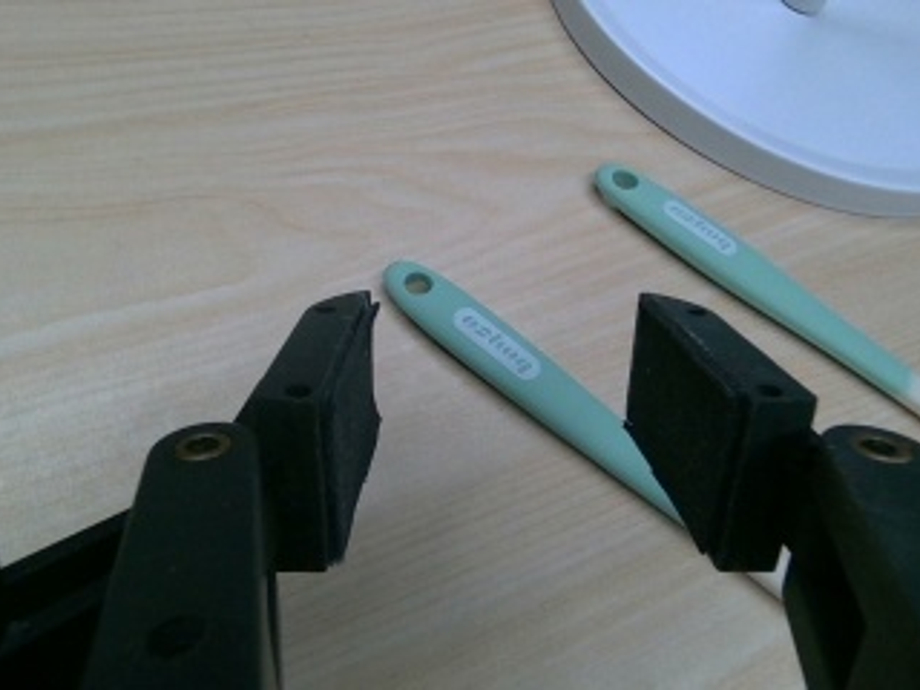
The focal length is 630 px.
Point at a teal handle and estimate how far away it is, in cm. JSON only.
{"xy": [694, 237], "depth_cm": 18.0}
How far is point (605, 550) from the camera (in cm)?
13.9
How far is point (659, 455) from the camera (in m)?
0.098
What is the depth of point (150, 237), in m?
0.153
